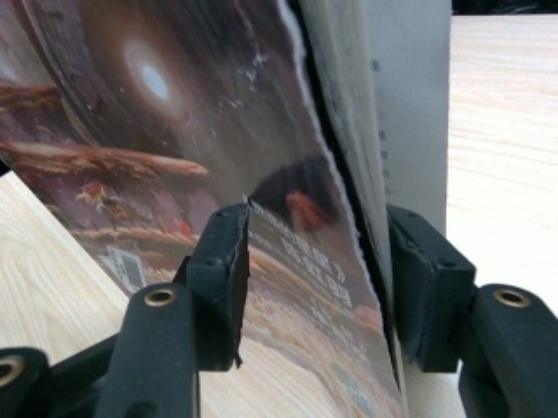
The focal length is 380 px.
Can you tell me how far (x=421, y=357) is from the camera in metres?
0.076

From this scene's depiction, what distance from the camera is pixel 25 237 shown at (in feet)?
1.171

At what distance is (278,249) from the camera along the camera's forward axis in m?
0.111

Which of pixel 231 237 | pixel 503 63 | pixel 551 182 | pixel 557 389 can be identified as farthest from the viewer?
pixel 503 63

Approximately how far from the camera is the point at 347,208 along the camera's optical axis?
75mm

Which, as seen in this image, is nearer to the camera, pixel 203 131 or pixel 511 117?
pixel 203 131

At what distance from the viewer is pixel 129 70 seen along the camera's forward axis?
0.308 ft

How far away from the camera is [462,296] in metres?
0.071

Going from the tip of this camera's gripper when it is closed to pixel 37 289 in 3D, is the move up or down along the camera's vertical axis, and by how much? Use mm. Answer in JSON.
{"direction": "down", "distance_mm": 56}

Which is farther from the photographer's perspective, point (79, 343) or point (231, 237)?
point (79, 343)

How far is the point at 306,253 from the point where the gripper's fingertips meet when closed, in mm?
16

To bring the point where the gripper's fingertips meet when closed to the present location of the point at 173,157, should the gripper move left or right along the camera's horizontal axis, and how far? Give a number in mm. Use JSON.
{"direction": "left", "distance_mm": 41}

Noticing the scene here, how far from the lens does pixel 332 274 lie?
92 mm

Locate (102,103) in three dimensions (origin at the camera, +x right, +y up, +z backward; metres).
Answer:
(-0.053, 0.032, -0.113)

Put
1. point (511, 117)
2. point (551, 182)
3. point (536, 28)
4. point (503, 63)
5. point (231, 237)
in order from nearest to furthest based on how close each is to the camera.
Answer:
point (231, 237), point (551, 182), point (511, 117), point (503, 63), point (536, 28)

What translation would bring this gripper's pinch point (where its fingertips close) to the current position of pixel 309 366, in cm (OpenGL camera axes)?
(0.6, -6.9, -7.3)

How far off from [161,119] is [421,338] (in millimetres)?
82

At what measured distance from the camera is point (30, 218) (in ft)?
1.245

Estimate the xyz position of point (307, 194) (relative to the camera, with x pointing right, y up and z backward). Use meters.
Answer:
(0.006, 0.003, -0.082)

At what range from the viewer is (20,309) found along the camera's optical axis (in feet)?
0.934

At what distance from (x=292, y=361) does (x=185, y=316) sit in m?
0.150

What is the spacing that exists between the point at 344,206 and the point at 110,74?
0.070 metres

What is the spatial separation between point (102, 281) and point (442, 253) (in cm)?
27.2

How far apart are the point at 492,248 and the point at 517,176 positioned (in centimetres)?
6.6

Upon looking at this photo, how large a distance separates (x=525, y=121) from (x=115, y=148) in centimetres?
29.3

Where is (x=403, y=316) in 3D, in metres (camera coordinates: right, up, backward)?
(0.027, -0.023, -0.082)

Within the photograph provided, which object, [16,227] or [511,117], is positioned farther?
[16,227]
